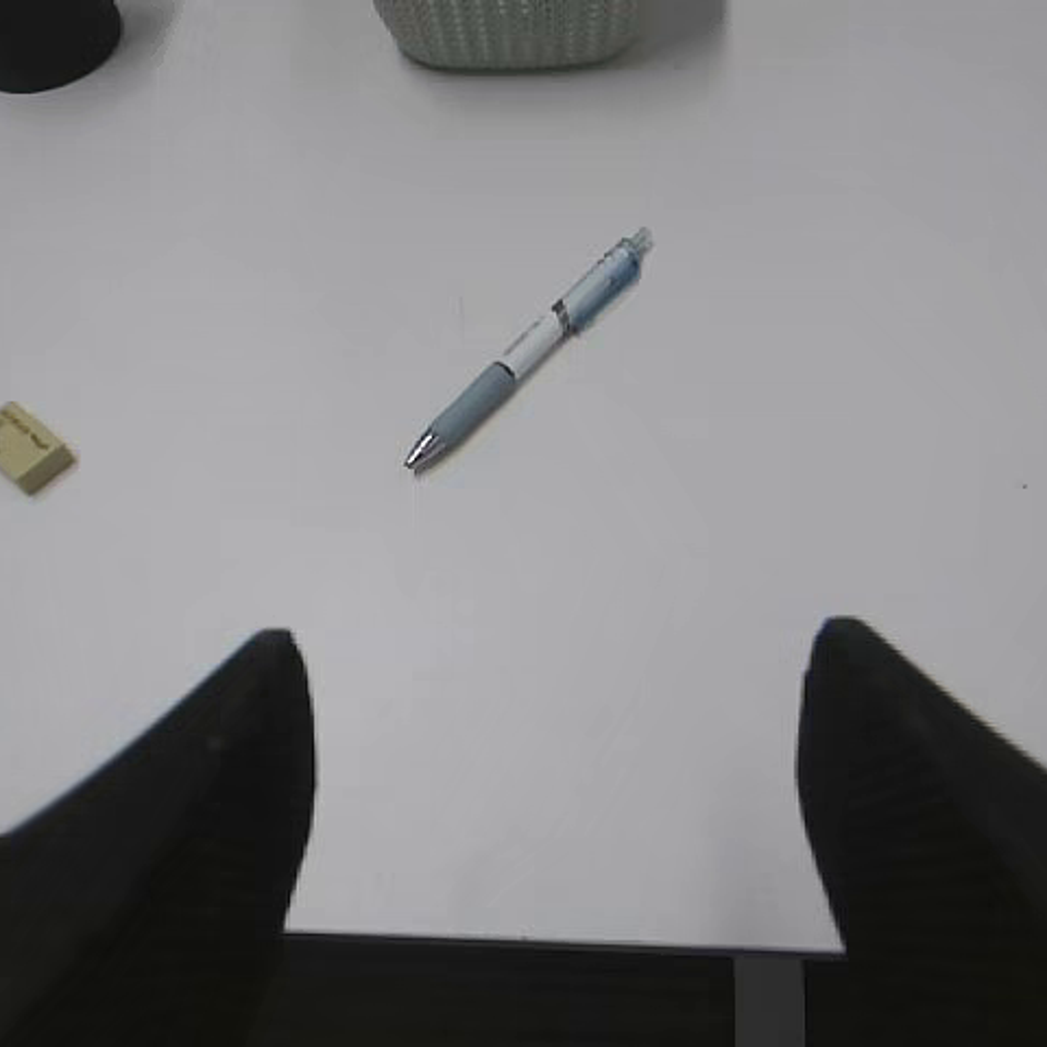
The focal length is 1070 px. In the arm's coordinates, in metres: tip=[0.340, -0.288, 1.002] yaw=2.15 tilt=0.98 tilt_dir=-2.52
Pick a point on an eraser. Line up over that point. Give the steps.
Eraser: pixel (25, 448)
Going straight down, the gripper lands at: (601, 973)
Gap right in the image ≈ -0.202 m
Gap up in the image ≈ 0.174 m
Image right, in the arm's axes = (cos(yaw), sin(yaw)) = (cos(2.15), sin(2.15)) = (-0.547, 0.837)
Image up, in the arm's axes = (-sin(yaw), cos(yaw)) = (-0.837, -0.547)
Move = gap right · image right + gap up · image up = -0.202 · (-0.547, 0.837) + 0.174 · (-0.837, -0.547) = (-0.035, -0.264) m
Goal = tip + move = (0.340, -0.288) + (-0.035, -0.264) = (0.305, -0.552) m
Distance to move = √((-0.035)² + (-0.264)²) = 0.266 m
Lined up before moving (within 0.02 m)? 0.266 ≥ 0.02, so no
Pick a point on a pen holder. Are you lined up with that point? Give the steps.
Pen holder: pixel (446, 33)
Going straight down, the gripper lands at: (601, 973)
Gap right in the image ≈ -0.058 m
Gap up in the image ≈ 0.379 m
Image right, in the arm's axes = (cos(yaw), sin(yaw)) = (cos(2.15), sin(2.15)) = (-0.547, 0.837)
Image up, in the arm's axes = (-sin(yaw), cos(yaw)) = (-0.837, -0.547)
Move = gap right · image right + gap up · image up = -0.058 · (-0.547, 0.837) + 0.379 · (-0.837, -0.547) = (-0.285, -0.256) m
Goal = tip + move = (0.340, -0.288) + (-0.285, -0.256) = (0.055, -0.544) m
Distance to move = √((-0.285)² + (-0.256)²) = 0.383 m
Lined up (within 0.02 m)? 0.383 ≥ 0.02, so no
